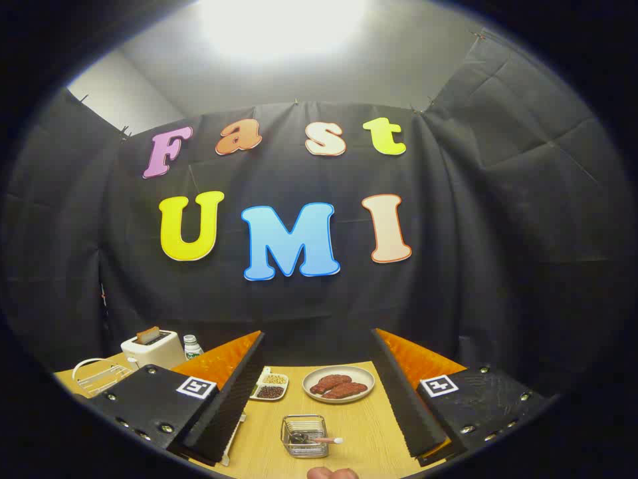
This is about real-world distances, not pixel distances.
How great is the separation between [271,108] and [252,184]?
18.99 inches

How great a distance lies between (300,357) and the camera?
26.48 inches

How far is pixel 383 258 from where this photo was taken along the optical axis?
750mm

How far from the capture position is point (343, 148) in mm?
818

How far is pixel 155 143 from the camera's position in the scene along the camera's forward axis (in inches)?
29.94

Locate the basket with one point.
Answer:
[304, 436]

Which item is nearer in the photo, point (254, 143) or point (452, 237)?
point (452, 237)

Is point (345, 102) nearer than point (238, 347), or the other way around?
point (238, 347)

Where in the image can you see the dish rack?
(98,374)

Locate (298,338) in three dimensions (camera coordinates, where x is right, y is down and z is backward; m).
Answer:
(-0.074, 0.397, -0.686)

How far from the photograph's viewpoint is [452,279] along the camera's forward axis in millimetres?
708

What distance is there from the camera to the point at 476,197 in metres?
0.658

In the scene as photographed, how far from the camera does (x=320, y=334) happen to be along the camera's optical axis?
69.4 cm

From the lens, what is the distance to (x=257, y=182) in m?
0.764

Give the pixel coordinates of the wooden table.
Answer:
(355, 425)

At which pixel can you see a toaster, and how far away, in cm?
(153, 348), 36.7 cm

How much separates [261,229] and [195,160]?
48.0 cm

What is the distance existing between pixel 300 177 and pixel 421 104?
0.914m

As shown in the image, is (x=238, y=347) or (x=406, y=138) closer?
(x=238, y=347)

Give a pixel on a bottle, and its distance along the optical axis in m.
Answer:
(193,346), 0.432 m

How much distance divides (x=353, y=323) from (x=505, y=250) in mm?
626

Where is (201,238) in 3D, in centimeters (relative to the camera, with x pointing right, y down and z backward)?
(-42.8, -0.8, -71.6)
